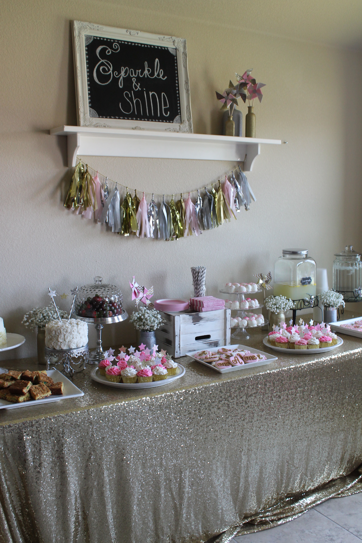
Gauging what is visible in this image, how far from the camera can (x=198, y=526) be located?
168 cm

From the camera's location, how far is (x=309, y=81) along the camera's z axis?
2600 mm

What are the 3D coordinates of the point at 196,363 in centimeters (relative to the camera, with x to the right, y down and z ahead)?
(7, 38, 188)

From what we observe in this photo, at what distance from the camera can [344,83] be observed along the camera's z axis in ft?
8.93

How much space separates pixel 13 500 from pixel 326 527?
1256mm

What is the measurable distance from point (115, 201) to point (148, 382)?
2.85 ft

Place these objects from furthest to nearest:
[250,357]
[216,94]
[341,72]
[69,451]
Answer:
[341,72], [216,94], [250,357], [69,451]

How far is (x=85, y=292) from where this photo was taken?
76.4 inches

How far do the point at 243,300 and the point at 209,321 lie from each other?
0.33m

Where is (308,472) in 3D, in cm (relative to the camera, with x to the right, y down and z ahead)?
(56, 88, 199)

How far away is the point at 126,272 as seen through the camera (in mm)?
2176

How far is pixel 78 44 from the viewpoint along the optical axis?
1.94 meters

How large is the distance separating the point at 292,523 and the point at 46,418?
3.84ft

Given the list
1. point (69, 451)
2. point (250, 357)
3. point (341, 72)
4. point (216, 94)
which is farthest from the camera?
point (341, 72)

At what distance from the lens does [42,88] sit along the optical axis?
6.26 feet

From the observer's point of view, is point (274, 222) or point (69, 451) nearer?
point (69, 451)

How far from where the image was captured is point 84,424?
4.65ft

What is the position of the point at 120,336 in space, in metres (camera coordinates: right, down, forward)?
(-0.29, 0.31, 2.18)

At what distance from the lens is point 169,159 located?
222 centimetres

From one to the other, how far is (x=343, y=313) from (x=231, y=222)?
0.91 meters

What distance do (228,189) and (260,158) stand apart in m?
0.32

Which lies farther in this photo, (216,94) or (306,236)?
(306,236)
